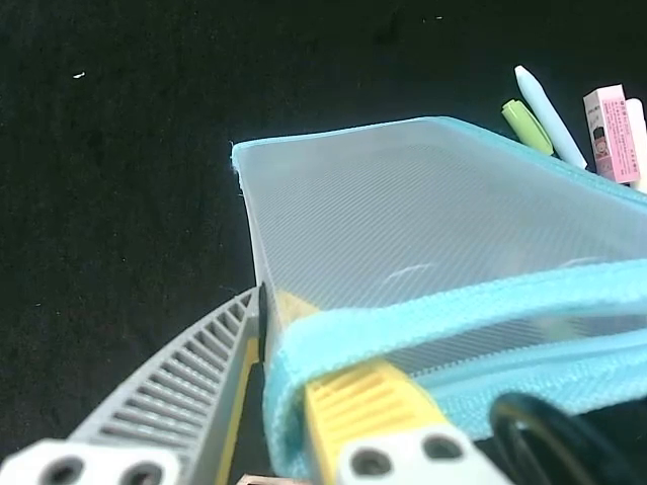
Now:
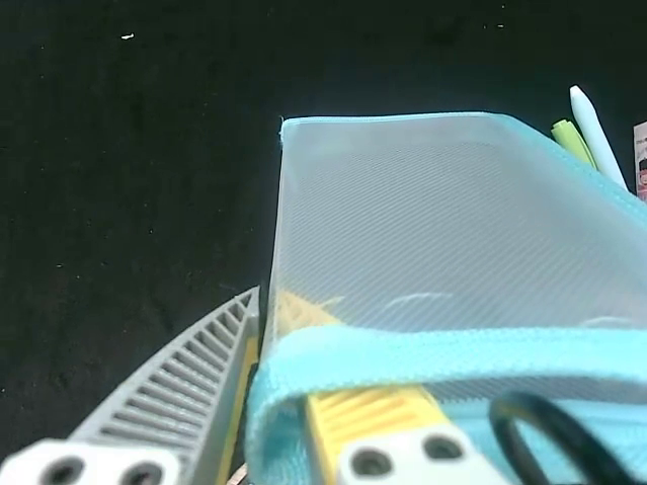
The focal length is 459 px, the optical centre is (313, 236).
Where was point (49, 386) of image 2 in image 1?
[41, 423]
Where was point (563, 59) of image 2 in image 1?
[503, 41]
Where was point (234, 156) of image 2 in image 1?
[195, 176]
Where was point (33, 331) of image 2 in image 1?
[21, 371]
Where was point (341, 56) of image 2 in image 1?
[287, 67]
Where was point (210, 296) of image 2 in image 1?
[187, 316]
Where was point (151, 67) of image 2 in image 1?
[105, 101]
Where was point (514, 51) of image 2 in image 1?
[454, 40]
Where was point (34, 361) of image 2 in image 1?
[25, 401]
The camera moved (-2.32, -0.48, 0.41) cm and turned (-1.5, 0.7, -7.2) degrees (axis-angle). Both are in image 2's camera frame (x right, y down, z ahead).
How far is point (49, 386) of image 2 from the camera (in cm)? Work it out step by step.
Match in image 1: (41, 423)
Lens distortion: small
With the camera's turn undone = (41, 423) rotated by (1.5, -0.7, 7.2) degrees = (15, 375)
Shift in x = 15 - 49 = -34 px
Pixels from centre = 15 - 313 = -298 px
Depth = (focal length · move right - pixels from centre · move ahead) / shift = (459 · (-2.32) - (-298) · 0.41) / (-34) = (-1064.88 - (-122.18)) / (-34) = -942.7 / (-34) = 27.7 cm
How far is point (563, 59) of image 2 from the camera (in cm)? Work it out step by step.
Match in image 1: (503, 41)
Lens distortion: small
With the camera's turn undone = (503, 41) rotated by (1.5, -0.7, 7.2) degrees = (522, 53)
Shift in x = 522 - 563 = -41 px
Pixels from centre = 522 - 313 = 209 px
Depth = (focal length · move right - pixels from centre · move ahead) / shift = (459 · (-2.32) - 209 · 0.41) / (-41) = (-1064.88 - 85.69) / (-41) = -1150.57 / (-41) = 28.1 cm
